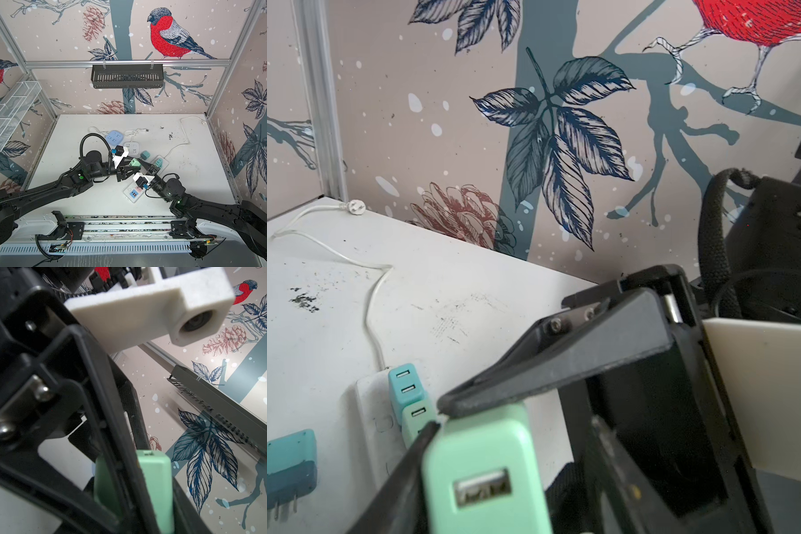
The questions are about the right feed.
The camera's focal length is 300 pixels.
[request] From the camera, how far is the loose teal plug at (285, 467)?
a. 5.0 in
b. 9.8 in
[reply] b
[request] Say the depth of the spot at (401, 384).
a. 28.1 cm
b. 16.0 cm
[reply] a
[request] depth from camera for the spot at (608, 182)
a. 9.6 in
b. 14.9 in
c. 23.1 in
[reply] c
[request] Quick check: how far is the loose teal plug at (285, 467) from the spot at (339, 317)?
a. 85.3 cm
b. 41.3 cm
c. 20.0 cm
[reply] c
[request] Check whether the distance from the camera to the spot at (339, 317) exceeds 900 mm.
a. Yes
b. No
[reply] b
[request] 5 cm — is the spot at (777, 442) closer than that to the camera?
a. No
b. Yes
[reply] a
